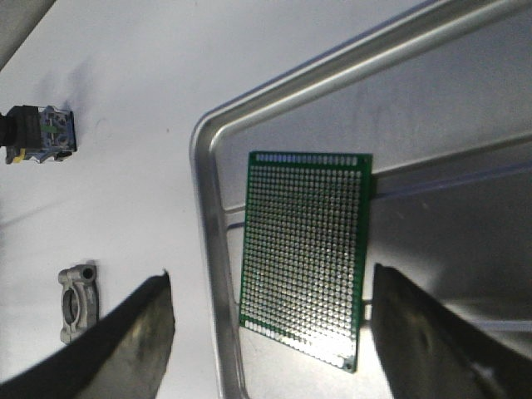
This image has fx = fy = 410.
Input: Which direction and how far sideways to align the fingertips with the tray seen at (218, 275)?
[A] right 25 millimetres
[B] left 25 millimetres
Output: B
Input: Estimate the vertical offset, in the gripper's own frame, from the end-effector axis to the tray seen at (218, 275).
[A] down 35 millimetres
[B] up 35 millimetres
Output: A
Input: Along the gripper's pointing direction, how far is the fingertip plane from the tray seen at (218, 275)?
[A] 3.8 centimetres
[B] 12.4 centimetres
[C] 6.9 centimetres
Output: C
